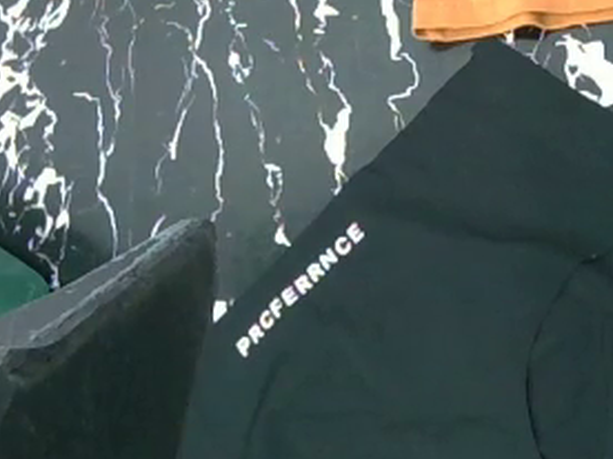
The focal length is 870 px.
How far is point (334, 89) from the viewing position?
420 millimetres

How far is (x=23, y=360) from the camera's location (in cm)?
9.8

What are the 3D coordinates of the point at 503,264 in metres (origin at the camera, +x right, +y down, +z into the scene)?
(0.080, 0.015, 0.353)

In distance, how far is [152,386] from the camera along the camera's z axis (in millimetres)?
130

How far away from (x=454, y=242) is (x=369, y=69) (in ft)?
0.323

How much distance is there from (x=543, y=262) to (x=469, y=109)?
0.078 m

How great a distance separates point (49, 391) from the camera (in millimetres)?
101

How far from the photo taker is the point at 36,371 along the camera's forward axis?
0.098 metres

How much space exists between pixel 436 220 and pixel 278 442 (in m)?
0.117

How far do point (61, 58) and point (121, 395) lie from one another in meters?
0.451

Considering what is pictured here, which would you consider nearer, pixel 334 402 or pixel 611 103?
pixel 611 103

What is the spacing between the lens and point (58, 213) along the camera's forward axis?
1.658 ft

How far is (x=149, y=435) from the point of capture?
130 mm

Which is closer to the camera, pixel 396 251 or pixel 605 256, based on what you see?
pixel 605 256

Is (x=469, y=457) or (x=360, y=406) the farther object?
(x=360, y=406)

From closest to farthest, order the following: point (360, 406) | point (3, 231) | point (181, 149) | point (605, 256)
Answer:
point (605, 256) < point (360, 406) < point (181, 149) < point (3, 231)

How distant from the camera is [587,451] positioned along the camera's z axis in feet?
1.046

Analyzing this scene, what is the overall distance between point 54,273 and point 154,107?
0.336 feet

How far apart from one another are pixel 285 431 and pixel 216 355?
52 millimetres

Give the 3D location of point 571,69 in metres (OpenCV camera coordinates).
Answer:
(0.112, -0.067, 0.353)

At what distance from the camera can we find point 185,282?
143 mm

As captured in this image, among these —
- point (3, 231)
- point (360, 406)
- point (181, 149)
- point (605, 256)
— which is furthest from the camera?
point (3, 231)

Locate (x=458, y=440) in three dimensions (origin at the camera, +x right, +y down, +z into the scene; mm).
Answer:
(61, 83, 349)
